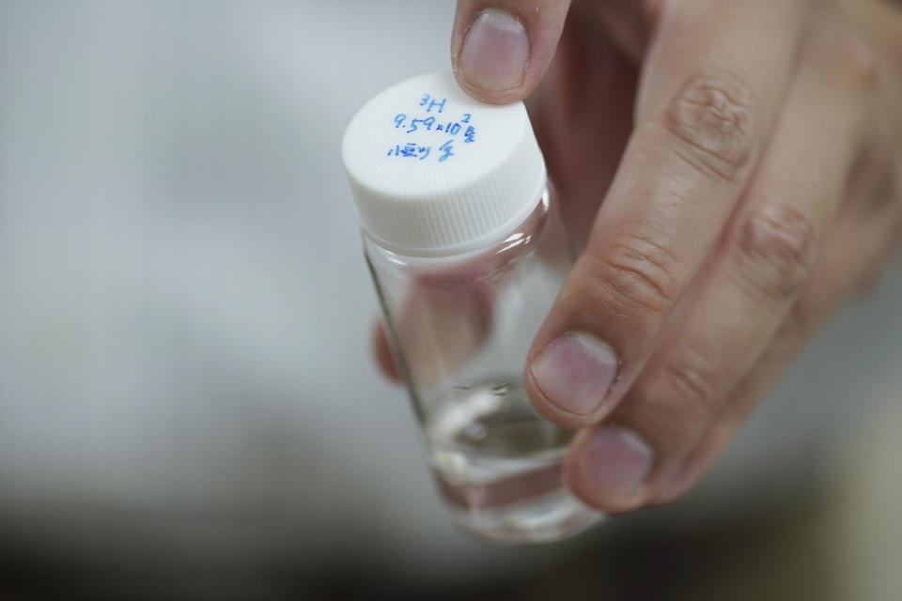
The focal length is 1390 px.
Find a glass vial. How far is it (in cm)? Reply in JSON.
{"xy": [466, 295], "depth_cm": 17.0}
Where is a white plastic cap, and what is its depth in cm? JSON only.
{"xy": [441, 168], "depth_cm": 14.7}
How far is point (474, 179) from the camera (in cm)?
14.5
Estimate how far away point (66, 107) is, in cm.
24.0
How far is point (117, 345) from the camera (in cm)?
22.8
